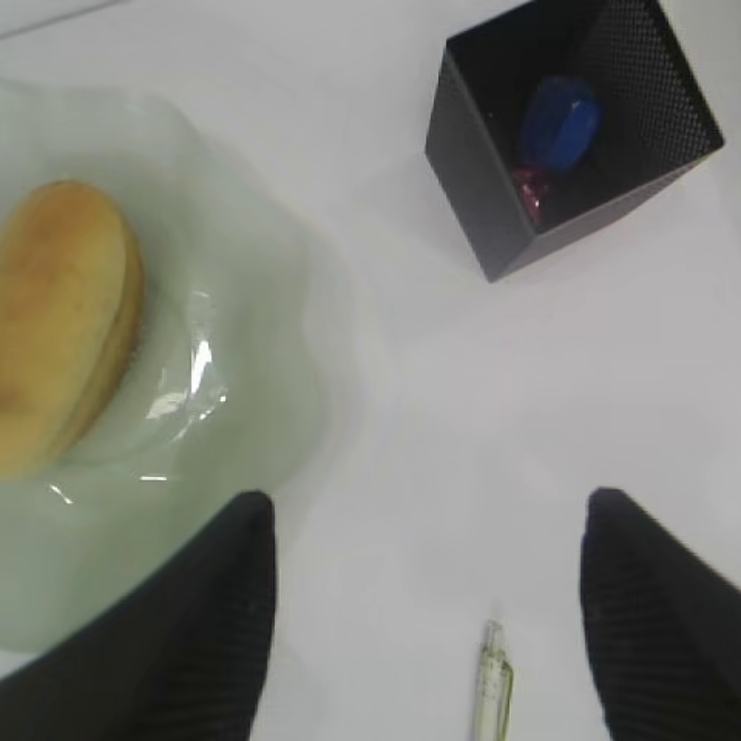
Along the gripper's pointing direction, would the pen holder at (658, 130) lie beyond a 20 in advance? no
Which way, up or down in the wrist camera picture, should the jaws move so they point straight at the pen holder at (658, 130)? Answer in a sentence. Go up.
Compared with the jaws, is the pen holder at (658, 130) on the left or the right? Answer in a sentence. I'm going with right.
